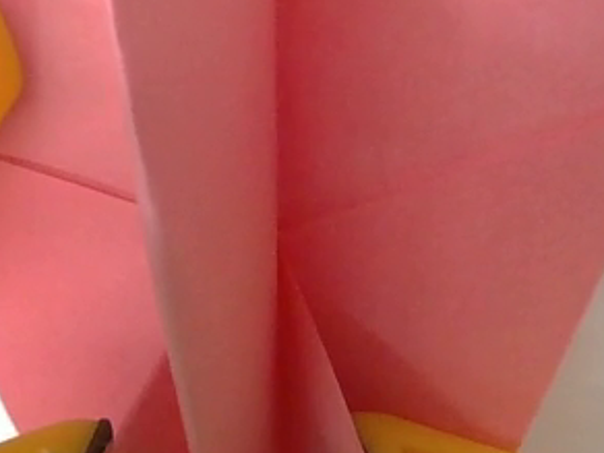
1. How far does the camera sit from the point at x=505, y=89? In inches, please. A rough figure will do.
4
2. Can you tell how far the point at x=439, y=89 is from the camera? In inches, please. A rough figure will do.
4
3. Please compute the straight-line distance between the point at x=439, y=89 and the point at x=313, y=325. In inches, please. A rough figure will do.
1
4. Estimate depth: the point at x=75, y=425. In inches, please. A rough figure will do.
3
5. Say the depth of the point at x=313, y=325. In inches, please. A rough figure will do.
4
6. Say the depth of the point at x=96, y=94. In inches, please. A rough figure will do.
4
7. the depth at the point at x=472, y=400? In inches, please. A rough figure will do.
4
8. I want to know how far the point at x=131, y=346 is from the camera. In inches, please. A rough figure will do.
4
